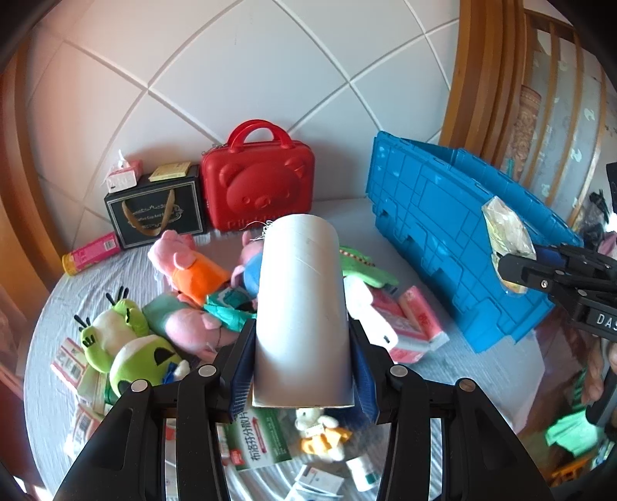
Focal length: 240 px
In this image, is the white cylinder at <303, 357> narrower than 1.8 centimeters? No.
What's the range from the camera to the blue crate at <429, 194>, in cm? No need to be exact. 44 centimeters.
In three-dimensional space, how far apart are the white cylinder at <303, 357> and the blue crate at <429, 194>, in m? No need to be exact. 0.48 meters.
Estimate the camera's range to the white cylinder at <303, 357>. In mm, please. 86 millimeters.
